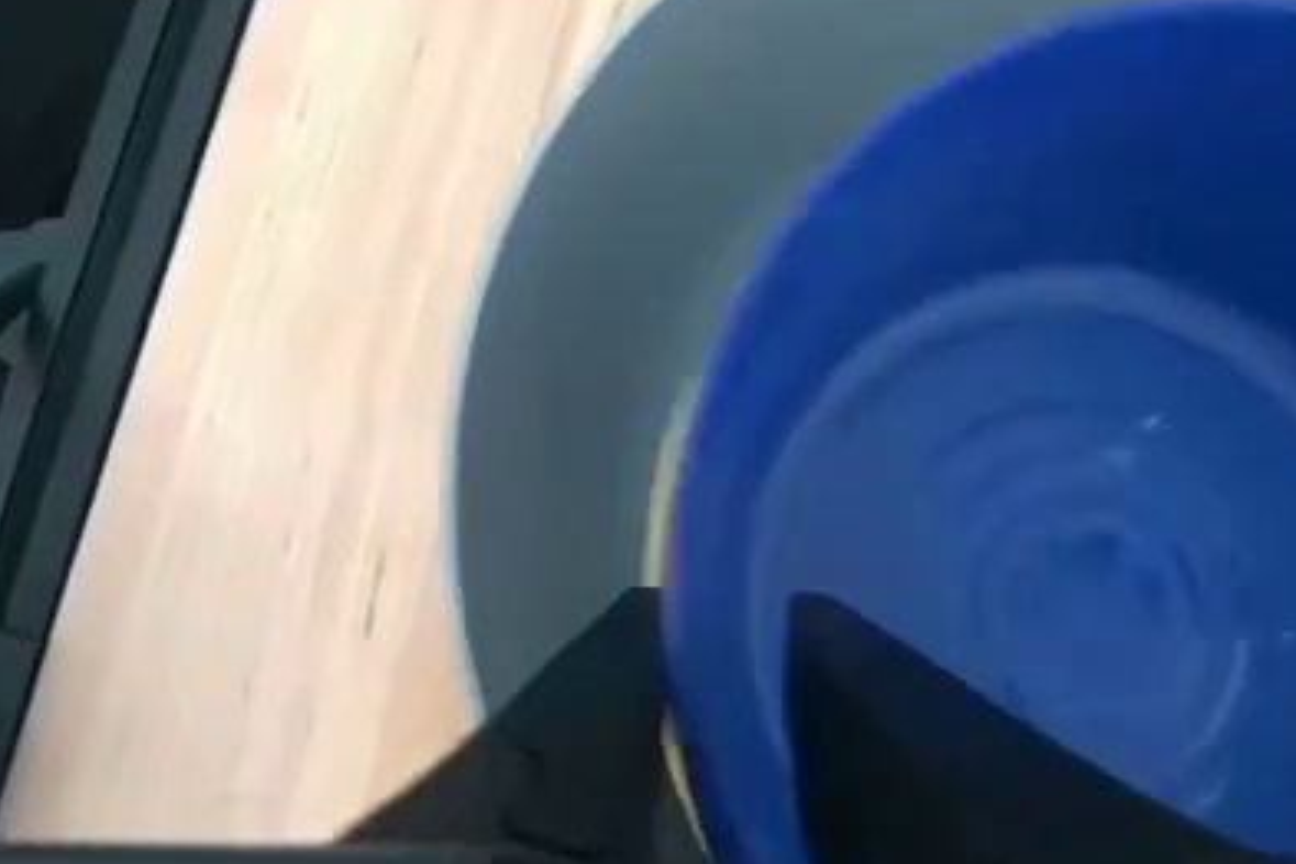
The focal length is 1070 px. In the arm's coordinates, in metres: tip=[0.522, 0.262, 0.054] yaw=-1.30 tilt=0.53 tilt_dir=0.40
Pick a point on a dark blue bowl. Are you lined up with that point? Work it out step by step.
Dark blue bowl: pixel (1083, 539)
Where the gripper would land: (737, 630)
Error right in the image ≈ 0.046 m
Error up in the image ≈ 0.011 m
Image right, in the arm's axes = (cos(yaw), sin(yaw)) = (cos(-1.30), sin(-1.30)) = (0.267, -0.964)
Image up, in the arm's axes = (-sin(yaw), cos(yaw)) = (0.964, 0.267)
Move = error right × image right + error up × image up = 0.046 × (0.267, -0.964) + 0.011 × (0.964, 0.267) = (0.023, -0.041) m
New position = tip + move = (0.522, 0.262) + (0.023, -0.041) = (0.545, 0.221) m
Length of the move = √(0.023² + (-0.041)²) = 0.047 m
Lined up (within 0.02 m)? 0.047 ≥ 0.02, so no
